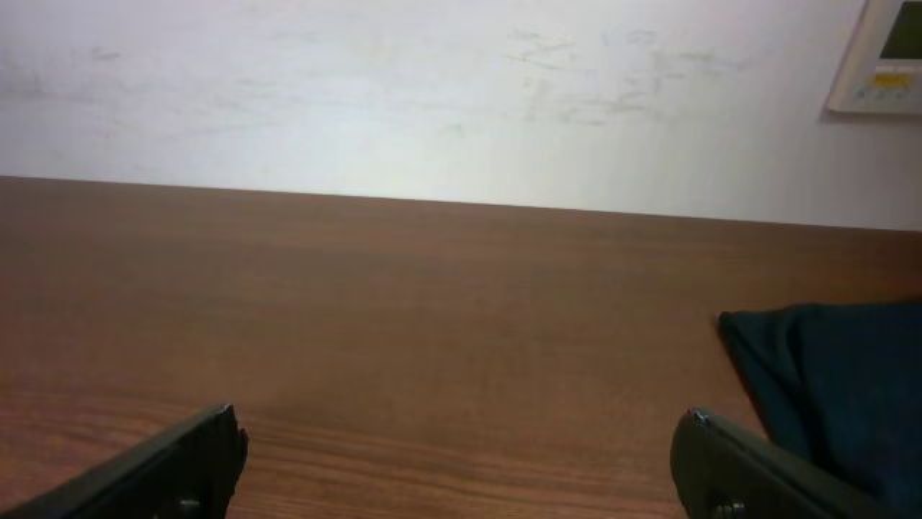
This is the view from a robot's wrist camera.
### what's the forward distance to the navy garment seen at (x=827, y=359) from the fingertips along the gripper's axis
Report lengths in millimeters.
215 mm

### does the tool need to go right to center on the navy garment seen at (x=827, y=359)
yes

